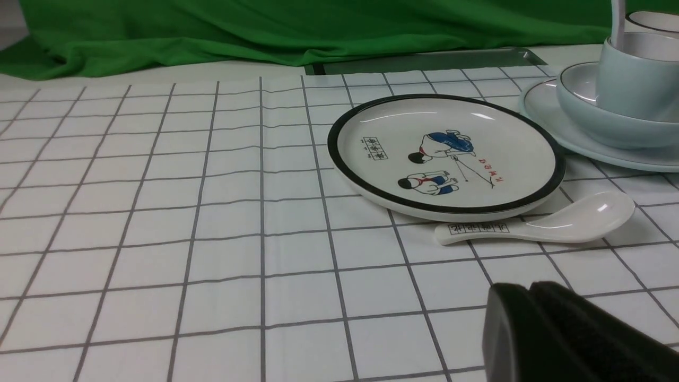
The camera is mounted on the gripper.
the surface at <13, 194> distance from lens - 37.1 cm
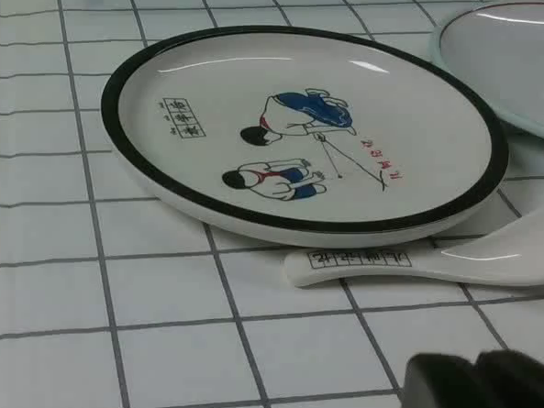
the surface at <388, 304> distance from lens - 33.6 cm
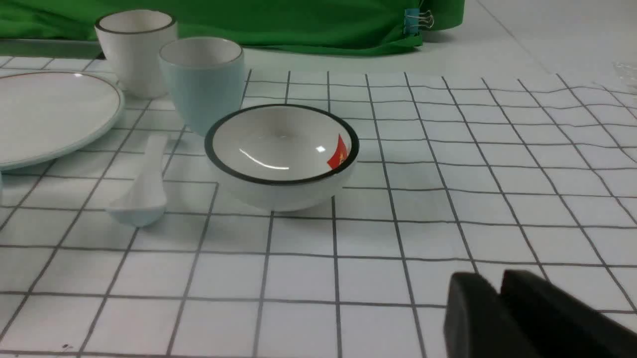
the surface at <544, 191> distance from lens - 37.9 cm
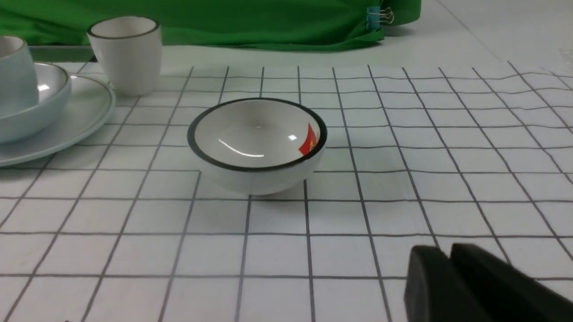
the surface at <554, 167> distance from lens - 37.3 cm
